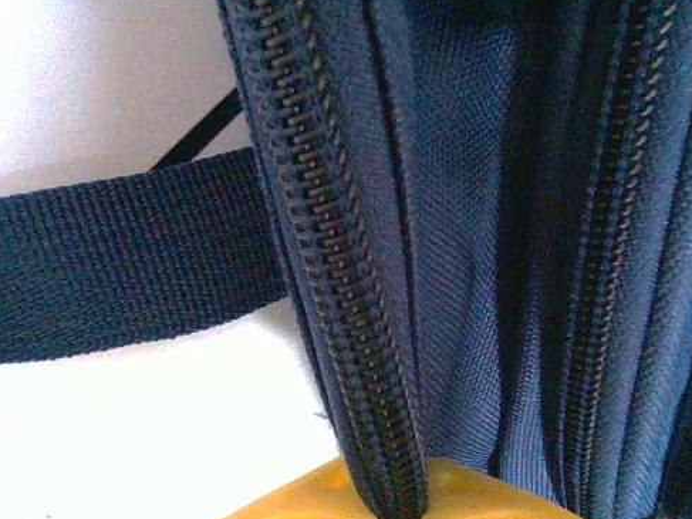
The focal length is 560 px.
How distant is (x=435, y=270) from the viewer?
0.098 m

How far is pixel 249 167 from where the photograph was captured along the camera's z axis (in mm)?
92

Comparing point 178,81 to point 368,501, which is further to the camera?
point 178,81

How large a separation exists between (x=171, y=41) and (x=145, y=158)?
0.019 meters

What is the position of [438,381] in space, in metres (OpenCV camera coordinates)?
(0.018, 0.023, 0.106)

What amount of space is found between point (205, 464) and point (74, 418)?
0.029 metres

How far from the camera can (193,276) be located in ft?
0.307

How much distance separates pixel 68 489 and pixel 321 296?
0.066m

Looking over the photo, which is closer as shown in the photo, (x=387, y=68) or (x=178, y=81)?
(x=387, y=68)

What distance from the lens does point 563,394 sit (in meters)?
0.105

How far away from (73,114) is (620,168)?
0.271 feet

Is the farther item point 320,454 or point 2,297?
point 320,454

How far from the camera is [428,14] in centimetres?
8.2

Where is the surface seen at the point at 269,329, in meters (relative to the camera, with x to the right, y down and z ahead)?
(-0.016, 0.014, 0.116)

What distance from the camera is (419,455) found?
0.075 m

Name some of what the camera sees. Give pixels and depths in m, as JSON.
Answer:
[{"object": "dark strap", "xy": [87, 272], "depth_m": 0.088}, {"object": "zipper track", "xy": [336, 250], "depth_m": 0.064}]

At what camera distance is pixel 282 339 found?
11.8cm

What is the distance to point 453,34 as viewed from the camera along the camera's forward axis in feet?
0.280
